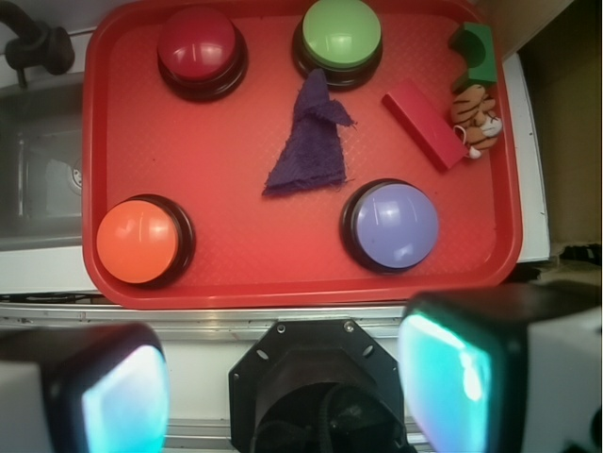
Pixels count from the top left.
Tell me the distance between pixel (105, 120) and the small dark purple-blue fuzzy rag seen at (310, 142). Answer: They're about 20.3 centimetres apart.
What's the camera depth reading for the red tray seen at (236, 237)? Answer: Looks like 29.2 centimetres.
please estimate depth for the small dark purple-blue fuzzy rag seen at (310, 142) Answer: That's 28.2 centimetres.
